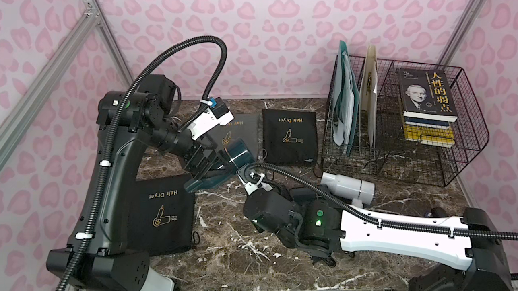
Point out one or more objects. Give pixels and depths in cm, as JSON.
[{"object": "black portrait book", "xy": [426, 94], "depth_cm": 93.4}, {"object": "yellow striped book", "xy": [412, 126], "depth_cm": 98.9}, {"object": "black wire basket", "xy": [433, 110], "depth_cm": 88.3}, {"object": "black pouch at back", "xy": [285, 132], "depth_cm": 111.9}]
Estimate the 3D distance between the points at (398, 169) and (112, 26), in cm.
108.6
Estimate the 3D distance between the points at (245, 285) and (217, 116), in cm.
49.1
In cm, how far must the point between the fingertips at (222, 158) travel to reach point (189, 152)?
10.3
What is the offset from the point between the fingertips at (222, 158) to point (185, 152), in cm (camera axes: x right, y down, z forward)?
-6.0, -2.2, -8.7
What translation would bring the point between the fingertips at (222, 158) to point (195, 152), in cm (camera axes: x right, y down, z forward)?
-3.7, -2.3, -10.2
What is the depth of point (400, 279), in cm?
80.4
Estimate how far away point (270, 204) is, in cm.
50.0
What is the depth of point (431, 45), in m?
1.085
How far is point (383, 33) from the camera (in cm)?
106.1
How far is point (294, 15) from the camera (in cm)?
100.5
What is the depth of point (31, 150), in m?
0.734
